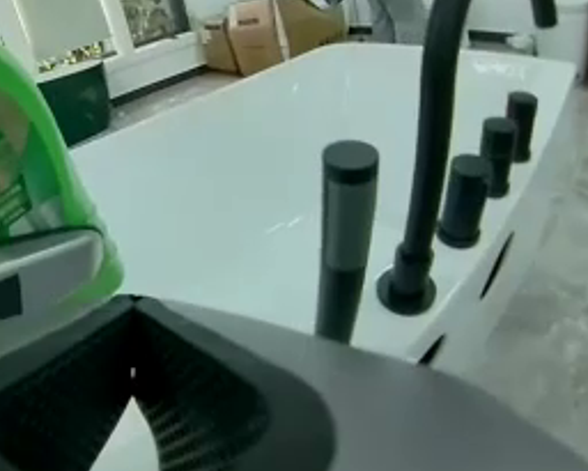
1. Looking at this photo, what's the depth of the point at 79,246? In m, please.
0.129 m
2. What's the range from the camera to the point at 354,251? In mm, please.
202 mm
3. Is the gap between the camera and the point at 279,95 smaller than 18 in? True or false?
False
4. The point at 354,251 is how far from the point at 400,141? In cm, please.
92.4 cm
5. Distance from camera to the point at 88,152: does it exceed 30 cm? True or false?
True
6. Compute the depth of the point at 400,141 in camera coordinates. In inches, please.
41.0 in
